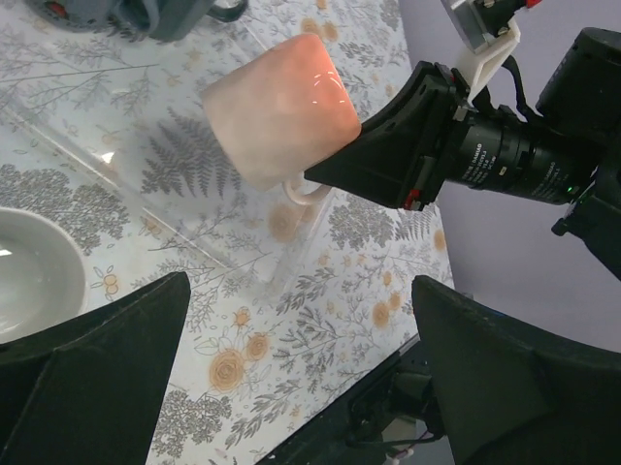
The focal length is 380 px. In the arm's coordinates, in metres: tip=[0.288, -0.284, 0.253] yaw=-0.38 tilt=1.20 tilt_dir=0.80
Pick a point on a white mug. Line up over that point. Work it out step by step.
White mug: pixel (281, 113)
Going straight down, the gripper lands at: (107, 288)
Error right in the image ≈ 0.043 m
Error up in the image ≈ 0.110 m
Image right, in the arm's axes = (cos(yaw), sin(yaw)) = (cos(-0.38), sin(-0.38)) = (0.929, -0.371)
Image up, in the arm's axes = (-sin(yaw), cos(yaw)) = (0.371, 0.929)
Move = error right * image right + error up * image up = 0.043 * (0.929, -0.371) + 0.110 * (0.371, 0.929) = (0.081, 0.086) m
New position = tip + move = (0.288, -0.284) + (0.081, 0.086) = (0.369, -0.198) m
Distance to move = sqrt(0.081^2 + 0.086^2) = 0.118 m
Already lined up (within 0.02 m)? 0.118 >= 0.02, so no
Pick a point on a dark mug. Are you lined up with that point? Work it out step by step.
Dark mug: pixel (165, 19)
Going straight down, the gripper lands at: (107, 288)
Error right in the image ≈ 0.012 m
Error up in the image ≈ 0.231 m
Image right, in the arm's axes = (cos(yaw), sin(yaw)) = (cos(-0.38), sin(-0.38)) = (0.929, -0.371)
Image up, in the arm's axes = (-sin(yaw), cos(yaw)) = (0.371, 0.929)
Move = error right * image right + error up * image up = 0.012 * (0.929, -0.371) + 0.231 * (0.371, 0.929) = (0.097, 0.210) m
New position = tip + move = (0.288, -0.284) + (0.097, 0.210) = (0.385, -0.074) m
Distance to move = sqrt(0.097^2 + 0.210^2) = 0.231 m
Lined up (within 0.02 m)? 0.231 >= 0.02, so no
